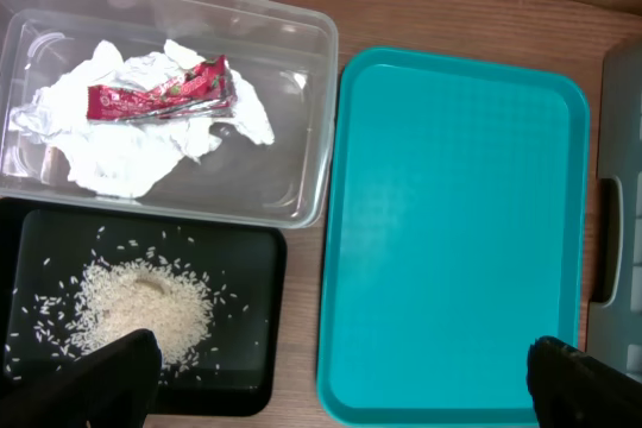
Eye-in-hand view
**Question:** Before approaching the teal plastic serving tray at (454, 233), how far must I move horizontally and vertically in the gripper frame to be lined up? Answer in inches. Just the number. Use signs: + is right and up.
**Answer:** 4.9, -5.6

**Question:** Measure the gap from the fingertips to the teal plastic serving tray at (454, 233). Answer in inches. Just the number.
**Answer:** 14.7

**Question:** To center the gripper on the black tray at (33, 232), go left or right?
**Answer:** left

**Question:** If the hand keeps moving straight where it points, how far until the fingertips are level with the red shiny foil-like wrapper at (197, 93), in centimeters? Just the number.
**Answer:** 30.6

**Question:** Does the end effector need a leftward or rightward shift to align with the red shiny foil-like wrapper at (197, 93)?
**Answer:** left

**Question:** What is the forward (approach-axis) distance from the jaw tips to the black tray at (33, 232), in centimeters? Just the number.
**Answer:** 25.9

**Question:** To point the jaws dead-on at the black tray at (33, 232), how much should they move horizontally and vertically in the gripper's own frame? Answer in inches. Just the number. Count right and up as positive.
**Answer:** -12.2, -4.3

